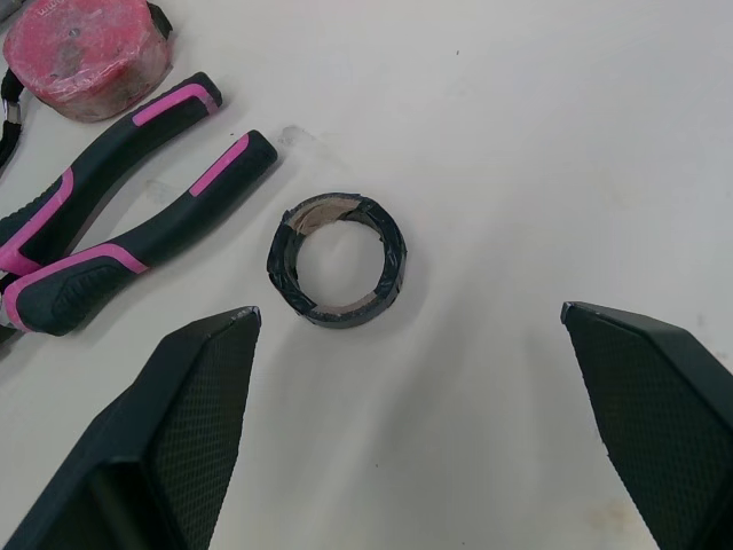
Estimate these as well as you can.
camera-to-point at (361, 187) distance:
0.16 meters
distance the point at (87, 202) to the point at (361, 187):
0.10 meters
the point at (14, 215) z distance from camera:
0.16 meters
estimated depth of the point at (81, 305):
0.15 meters
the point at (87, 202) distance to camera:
0.16 meters
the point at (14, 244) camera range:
0.15 meters
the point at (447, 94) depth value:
0.17 meters
